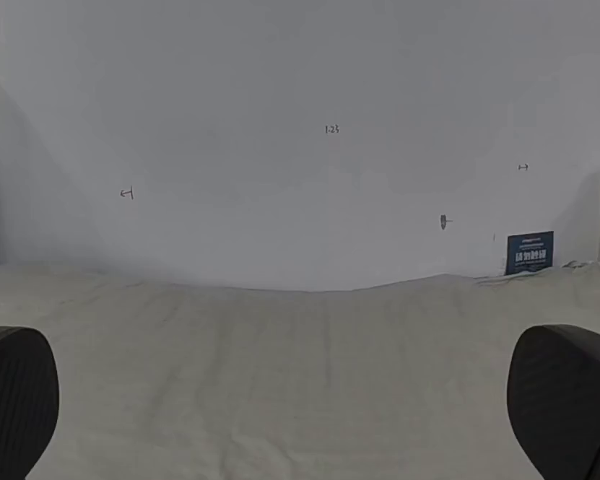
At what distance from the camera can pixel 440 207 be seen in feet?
3.955

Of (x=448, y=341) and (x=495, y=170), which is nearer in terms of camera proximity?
(x=448, y=341)

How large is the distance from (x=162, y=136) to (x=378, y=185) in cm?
67.2

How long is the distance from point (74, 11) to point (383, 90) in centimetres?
106.7

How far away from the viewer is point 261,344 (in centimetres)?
86.0

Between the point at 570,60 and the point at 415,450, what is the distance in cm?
125.6

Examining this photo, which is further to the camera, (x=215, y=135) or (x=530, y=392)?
(x=215, y=135)

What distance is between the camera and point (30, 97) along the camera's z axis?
1164 mm

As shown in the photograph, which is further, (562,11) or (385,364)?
(562,11)

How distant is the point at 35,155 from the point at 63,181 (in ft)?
0.497

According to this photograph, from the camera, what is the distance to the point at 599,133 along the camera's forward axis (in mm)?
1134

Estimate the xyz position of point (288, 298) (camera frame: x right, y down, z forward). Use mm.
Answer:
(-31, 163, 1133)

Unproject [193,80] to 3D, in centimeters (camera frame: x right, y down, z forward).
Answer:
(-32.5, -47.0, 113.2)

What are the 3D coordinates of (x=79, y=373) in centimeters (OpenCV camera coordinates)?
(-39.0, 26.6, 66.9)

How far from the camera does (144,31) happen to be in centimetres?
109.6

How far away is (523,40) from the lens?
3.524ft

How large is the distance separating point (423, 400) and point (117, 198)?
105.5 cm

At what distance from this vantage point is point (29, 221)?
1.271 metres

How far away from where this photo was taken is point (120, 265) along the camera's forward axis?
1.282 m

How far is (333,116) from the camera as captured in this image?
3.769ft

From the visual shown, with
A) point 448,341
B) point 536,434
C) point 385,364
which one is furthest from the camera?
point 448,341

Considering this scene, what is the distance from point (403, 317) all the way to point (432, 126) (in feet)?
1.866

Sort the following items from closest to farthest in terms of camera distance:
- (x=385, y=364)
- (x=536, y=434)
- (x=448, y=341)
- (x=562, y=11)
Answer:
(x=536, y=434) → (x=385, y=364) → (x=448, y=341) → (x=562, y=11)
